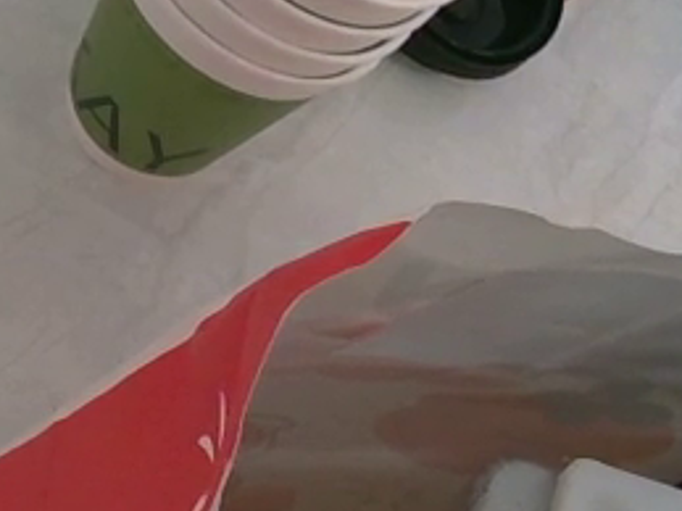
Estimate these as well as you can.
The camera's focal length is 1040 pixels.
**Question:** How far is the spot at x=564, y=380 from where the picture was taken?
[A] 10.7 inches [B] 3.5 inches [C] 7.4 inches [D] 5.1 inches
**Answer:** C

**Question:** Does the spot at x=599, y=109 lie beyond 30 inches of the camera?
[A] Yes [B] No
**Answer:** B

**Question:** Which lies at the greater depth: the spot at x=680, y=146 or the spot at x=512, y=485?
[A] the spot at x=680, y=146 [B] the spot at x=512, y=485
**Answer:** A

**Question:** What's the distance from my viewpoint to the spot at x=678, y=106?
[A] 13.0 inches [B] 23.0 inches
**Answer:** B

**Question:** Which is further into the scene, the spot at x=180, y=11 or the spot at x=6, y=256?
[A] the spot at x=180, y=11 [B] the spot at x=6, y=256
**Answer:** B

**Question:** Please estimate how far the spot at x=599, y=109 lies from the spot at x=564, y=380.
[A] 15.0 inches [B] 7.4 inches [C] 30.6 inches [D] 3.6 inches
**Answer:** A

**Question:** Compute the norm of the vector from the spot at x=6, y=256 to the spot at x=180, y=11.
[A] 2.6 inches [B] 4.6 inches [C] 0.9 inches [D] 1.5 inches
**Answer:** B

